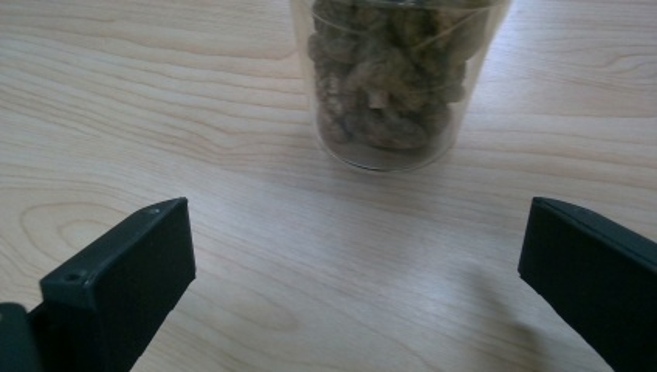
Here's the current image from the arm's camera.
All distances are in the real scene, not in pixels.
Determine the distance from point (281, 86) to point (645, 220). 15.4 cm
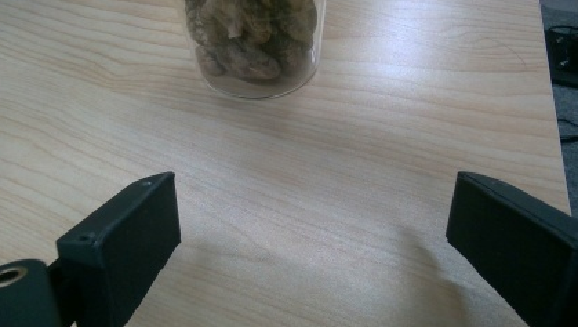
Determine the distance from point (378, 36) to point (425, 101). 5.1 cm
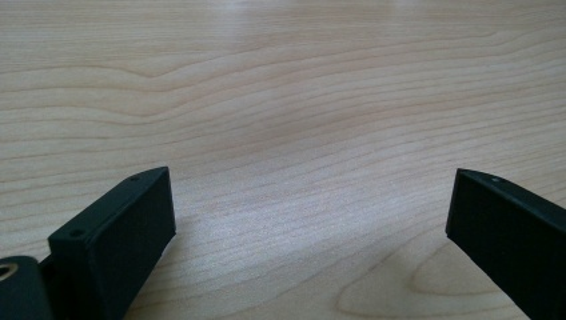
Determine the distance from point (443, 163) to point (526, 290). 7.3 cm
